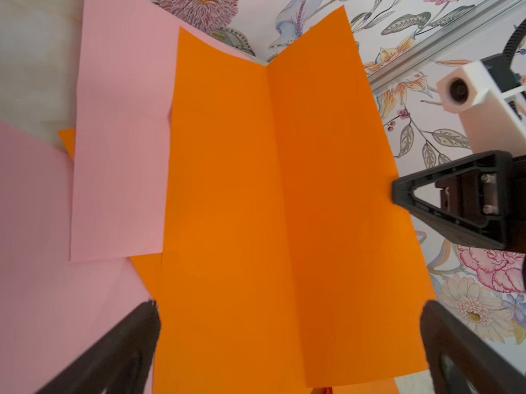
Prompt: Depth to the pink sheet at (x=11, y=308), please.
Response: Close to 0.125 m.

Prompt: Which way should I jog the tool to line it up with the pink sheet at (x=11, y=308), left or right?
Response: That's left.

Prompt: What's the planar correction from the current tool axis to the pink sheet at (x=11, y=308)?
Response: Go 0.131 m left and 0.024 m down.

